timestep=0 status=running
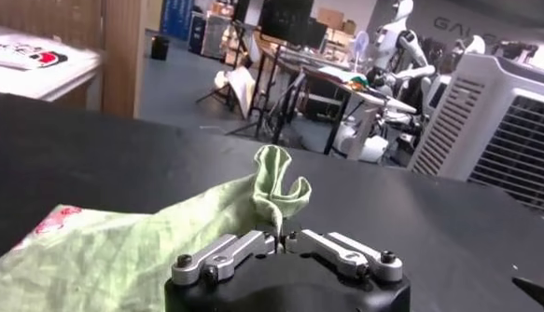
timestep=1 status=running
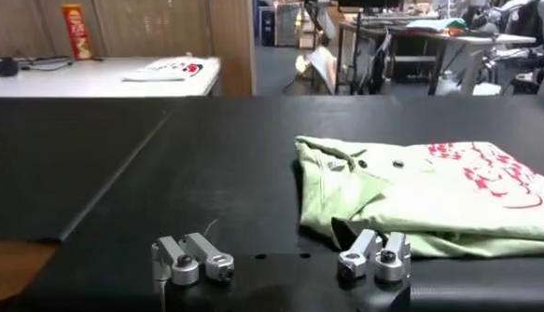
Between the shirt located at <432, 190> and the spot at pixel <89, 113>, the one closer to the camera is the shirt located at <432, 190>.
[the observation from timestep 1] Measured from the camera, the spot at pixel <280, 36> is 629.5 cm away.
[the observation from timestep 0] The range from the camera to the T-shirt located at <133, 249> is 27.9 cm.
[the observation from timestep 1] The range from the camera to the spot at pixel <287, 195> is 39.8 cm.
